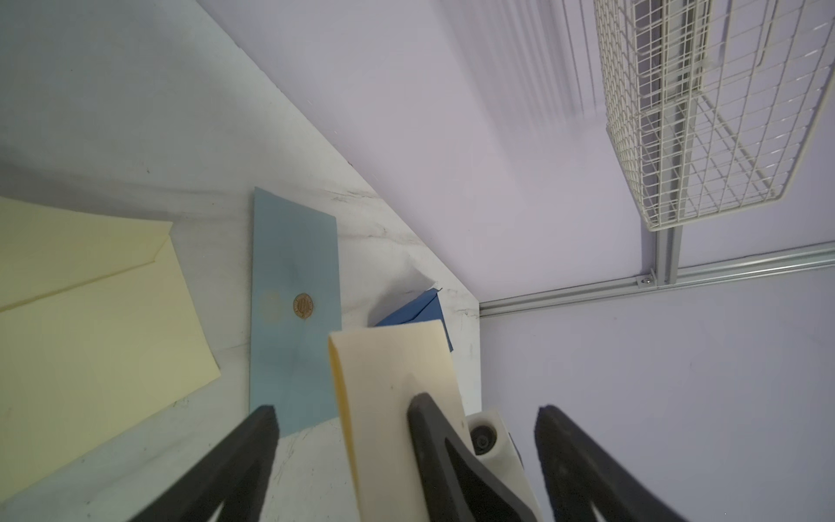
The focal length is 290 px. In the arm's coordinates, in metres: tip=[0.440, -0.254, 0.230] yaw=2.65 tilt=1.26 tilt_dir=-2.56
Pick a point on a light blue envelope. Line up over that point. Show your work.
Light blue envelope: pixel (294, 294)
Where the gripper would land: (151, 430)
Error right in the image ≈ 0.080 m
Error up in the image ≈ 0.118 m
Image right, in the arm's axes = (cos(yaw), sin(yaw)) = (cos(2.65), sin(2.65)) = (-0.882, 0.472)
Image up, in the arm's axes = (-sin(yaw), cos(yaw)) = (-0.472, -0.882)
Move = error right * image right + error up * image up = 0.080 * (-0.882, 0.472) + 0.118 * (-0.472, -0.882) = (-0.126, -0.066) m
New position = tip + move = (0.440, -0.254) + (-0.126, -0.066) = (0.314, -0.320) m
Distance to move = sqrt((-0.126)^2 + (-0.066)^2) = 0.142 m
Lined up already (within 0.02 m)? 0.142 >= 0.02, so no
